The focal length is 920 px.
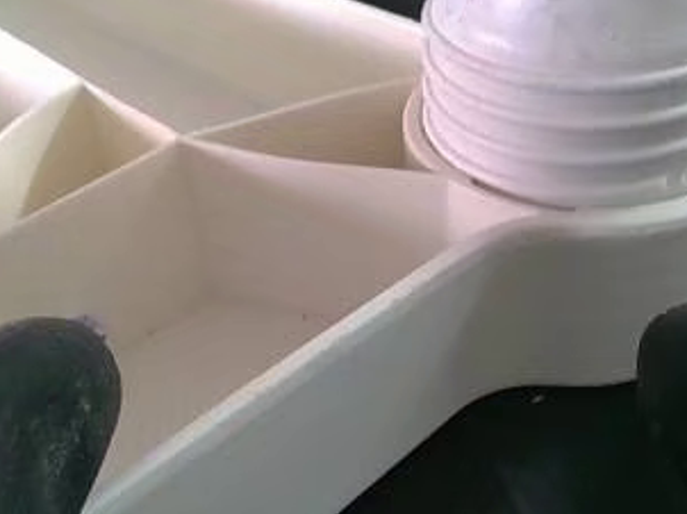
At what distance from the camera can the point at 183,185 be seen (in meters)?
0.170

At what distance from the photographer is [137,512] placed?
0.103 meters

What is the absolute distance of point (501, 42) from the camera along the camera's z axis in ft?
0.444

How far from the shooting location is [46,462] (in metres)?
0.077

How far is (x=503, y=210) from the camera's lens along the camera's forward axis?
144mm

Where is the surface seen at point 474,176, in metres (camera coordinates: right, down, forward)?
(0.020, -0.013, 0.147)

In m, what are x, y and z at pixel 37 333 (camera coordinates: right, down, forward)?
(-0.030, 0.007, 0.088)

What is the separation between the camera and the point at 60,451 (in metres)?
0.080

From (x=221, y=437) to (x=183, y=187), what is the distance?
7.3cm

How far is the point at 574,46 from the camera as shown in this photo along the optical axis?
13.0 cm

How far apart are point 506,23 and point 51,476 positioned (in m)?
0.092

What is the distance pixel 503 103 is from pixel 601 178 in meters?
0.018

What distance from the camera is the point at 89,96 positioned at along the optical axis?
7.23 inches

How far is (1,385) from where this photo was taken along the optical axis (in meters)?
0.076

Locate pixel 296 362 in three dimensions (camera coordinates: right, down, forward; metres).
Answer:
(-0.006, 0.013, 0.115)
